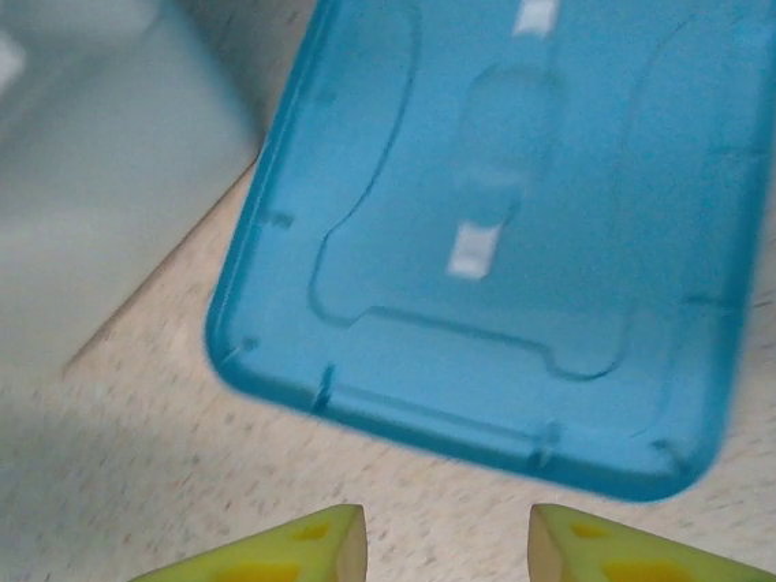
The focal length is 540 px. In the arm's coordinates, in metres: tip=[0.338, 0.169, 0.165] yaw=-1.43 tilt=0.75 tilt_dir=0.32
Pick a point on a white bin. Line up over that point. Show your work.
White bin: at (129, 133)
Spot straight below the gripper: (503, 502)
Error right in the image ≈ -0.145 m
Error up in the image ≈ 0.151 m
Image right, in the arm's axes = (cos(yaw), sin(yaw)) = (cos(-1.43), sin(-1.43)) = (0.140, -0.990)
Image up, in the arm's axes = (-sin(yaw), cos(yaw)) = (0.990, 0.140)
Move = error right · image right + error up · image up = -0.145 · (0.140, -0.990) + 0.151 · (0.990, 0.140) = (0.129, 0.165) m
New position = tip + move = (0.338, 0.169) + (0.129, 0.165) = (0.467, 0.334) m
Distance to move = √(0.129² + 0.165²) = 0.209 m
Lined up already (within 0.02 m)? 0.209 ≥ 0.02, so no
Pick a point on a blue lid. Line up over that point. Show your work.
Blue lid: at (489, 262)
Spot straight below the gripper: (503, 502)
Error right in the image ≈ -0.001 m
Error up in the image ≈ 0.111 m
Image right, in the arm's axes = (cos(yaw), sin(yaw)) = (cos(-1.43), sin(-1.43)) = (0.140, -0.990)
Image up, in the arm's axes = (-sin(yaw), cos(yaw)) = (0.990, 0.140)
Move = error right · image right + error up · image up = -0.001 · (0.140, -0.990) + 0.111 · (0.990, 0.140) = (0.110, 0.017) m
New position = tip + move = (0.338, 0.169) + (0.110, 0.017) = (0.448, 0.186) m
Distance to move = √(0.110² + 0.017²) = 0.111 m
Lined up already (within 0.02 m)? 0.111 ≥ 0.02, so no
